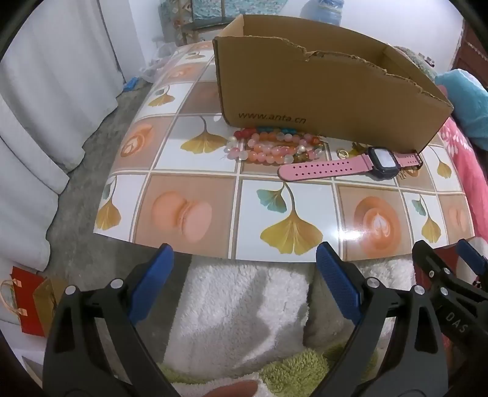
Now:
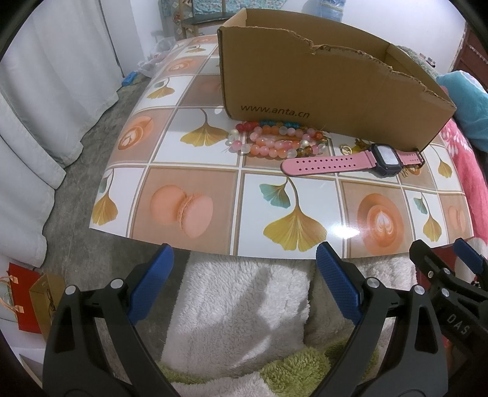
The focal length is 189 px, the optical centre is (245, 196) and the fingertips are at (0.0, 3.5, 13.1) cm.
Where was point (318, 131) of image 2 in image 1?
[315, 136]
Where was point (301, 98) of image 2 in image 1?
[297, 104]
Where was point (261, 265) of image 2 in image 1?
[260, 268]
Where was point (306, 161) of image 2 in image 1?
[303, 166]
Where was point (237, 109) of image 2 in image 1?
[234, 116]
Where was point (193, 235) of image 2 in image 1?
[193, 240]
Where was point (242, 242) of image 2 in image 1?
[240, 246]
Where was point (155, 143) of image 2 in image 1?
[156, 150]
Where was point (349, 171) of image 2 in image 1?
[346, 175]
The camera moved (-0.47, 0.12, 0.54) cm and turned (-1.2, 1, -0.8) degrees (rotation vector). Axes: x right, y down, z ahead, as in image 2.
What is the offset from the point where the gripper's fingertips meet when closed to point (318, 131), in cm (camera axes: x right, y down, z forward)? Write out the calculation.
In image 1: (315, 136)
Lens distortion: small
Corrected for the turn = (315, 136) rotated by (1.2, -1, 0.8) degrees = (313, 133)
Disparity in x = 313 - 318 = -5 px, too small to triangulate
Depth ≈ 19.3 cm
Right of the camera ≈ 8.2 cm
Down from the camera ≈ -7.2 cm
From the fingertips = (right, down, depth) - fingertips = (8.2, -7.2, 19.3) - (0.0, 3.5, 13.1) = (8.2, -10.7, 6.2) cm
Between the fingers? no
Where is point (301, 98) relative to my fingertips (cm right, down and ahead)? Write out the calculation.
In image 1: (297, 104)
Lens distortion: too large to triangulate
Depth ≈ 16.1 cm
Right of the camera ≈ 5.4 cm
Down from the camera ≈ -9.5 cm
From the fingertips = (right, down, depth) - fingertips = (5.4, -9.5, 16.1) - (0.0, 3.5, 13.1) = (5.4, -13.0, 3.0) cm
Between the fingers? no
